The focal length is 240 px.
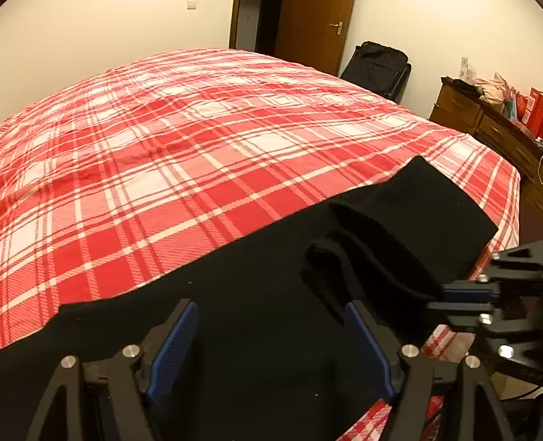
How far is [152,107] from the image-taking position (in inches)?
15.52

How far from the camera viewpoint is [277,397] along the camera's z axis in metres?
0.110

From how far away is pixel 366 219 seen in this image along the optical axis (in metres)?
0.163

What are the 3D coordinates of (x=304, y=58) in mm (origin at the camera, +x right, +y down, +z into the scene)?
(380, -1905, 2308)

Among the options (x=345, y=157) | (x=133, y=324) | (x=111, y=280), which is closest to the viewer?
(x=133, y=324)

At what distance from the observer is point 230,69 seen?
65.3 cm

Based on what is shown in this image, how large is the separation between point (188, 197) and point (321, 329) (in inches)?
6.61

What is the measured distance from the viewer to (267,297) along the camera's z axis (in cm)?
15.0

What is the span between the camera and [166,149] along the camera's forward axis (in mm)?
283

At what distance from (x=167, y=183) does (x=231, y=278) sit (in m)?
0.141

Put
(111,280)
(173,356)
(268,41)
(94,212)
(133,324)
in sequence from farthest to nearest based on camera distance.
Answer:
(268,41), (94,212), (111,280), (133,324), (173,356)

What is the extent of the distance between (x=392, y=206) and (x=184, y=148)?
0.831 feet

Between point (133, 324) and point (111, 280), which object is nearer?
point (133, 324)

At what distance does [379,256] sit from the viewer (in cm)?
15.4

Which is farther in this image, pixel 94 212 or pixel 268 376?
pixel 94 212

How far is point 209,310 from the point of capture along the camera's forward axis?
136 millimetres

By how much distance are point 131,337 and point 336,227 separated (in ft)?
0.550

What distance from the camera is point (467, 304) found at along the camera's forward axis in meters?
0.106

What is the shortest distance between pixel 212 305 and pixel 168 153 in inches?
8.50

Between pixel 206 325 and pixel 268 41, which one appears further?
pixel 268 41

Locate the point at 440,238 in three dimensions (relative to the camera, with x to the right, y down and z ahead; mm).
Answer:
(162, 14, 186)

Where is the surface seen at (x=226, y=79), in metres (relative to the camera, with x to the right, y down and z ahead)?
(-0.113, -0.366, 0.530)
